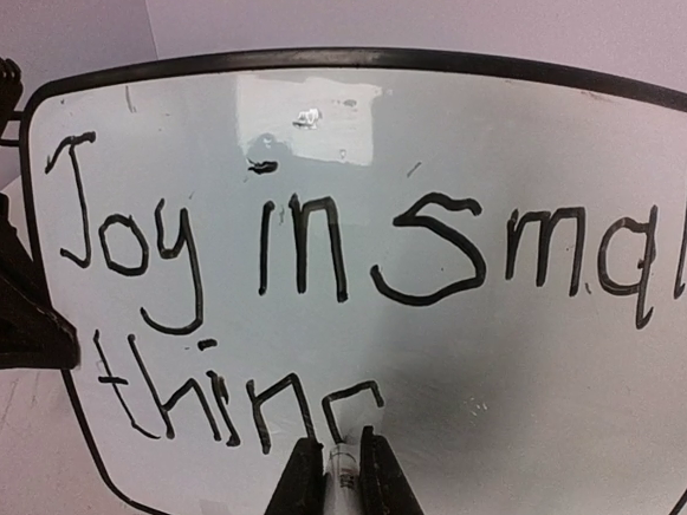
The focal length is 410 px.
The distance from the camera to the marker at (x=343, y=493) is 7 cm.
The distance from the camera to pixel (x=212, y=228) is 11 cm.
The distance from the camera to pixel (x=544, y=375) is 11 cm.
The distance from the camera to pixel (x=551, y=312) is 10 cm.
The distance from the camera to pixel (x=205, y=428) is 14 cm.
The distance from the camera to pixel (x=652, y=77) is 34 cm.
